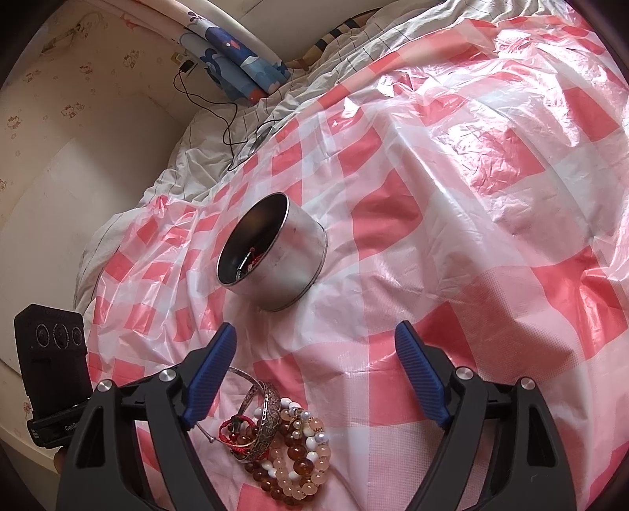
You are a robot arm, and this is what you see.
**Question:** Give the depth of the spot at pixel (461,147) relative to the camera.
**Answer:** 5.6in

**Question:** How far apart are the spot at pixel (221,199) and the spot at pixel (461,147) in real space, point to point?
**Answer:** 19.5in

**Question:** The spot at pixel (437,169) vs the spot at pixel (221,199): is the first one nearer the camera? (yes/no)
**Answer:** Yes

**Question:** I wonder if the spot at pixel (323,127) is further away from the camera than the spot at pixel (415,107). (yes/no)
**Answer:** Yes

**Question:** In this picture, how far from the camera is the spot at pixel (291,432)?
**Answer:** 5.0in

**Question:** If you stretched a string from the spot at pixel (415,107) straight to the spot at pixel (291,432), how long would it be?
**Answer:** 12.5in

